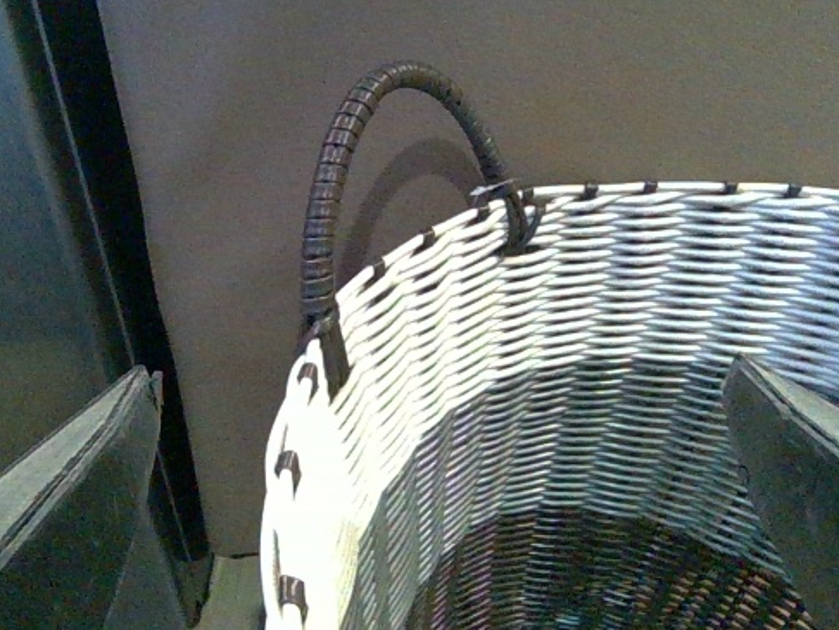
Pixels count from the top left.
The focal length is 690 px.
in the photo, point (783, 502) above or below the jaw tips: below
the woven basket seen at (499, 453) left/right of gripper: right
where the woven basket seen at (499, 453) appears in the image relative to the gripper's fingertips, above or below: below
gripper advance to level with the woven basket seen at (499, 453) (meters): 0.220
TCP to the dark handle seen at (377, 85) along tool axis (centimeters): 17.3
